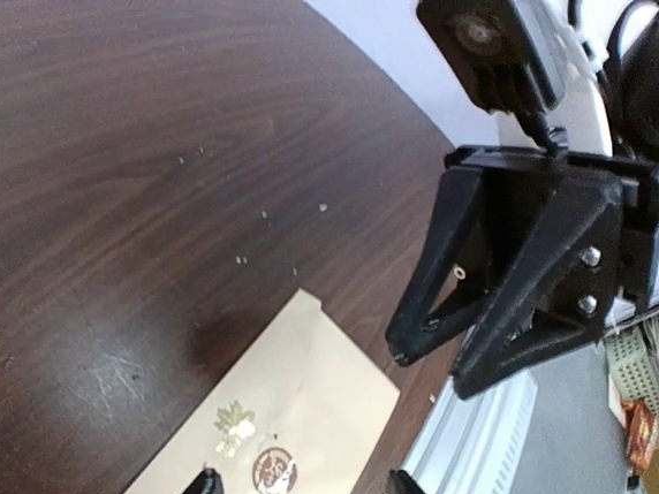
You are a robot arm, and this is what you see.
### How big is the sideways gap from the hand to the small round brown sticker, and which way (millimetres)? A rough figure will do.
17 millimetres left

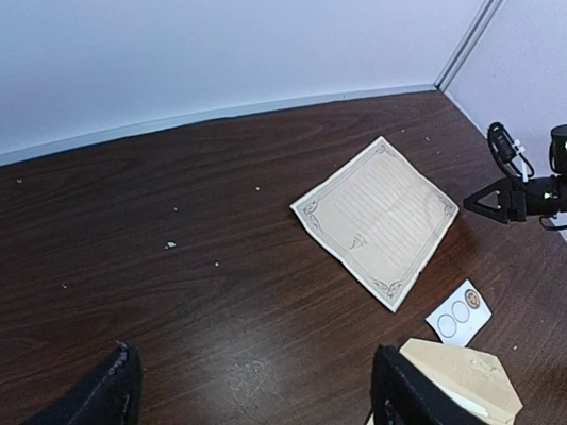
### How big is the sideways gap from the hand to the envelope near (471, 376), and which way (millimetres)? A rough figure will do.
262 millimetres right

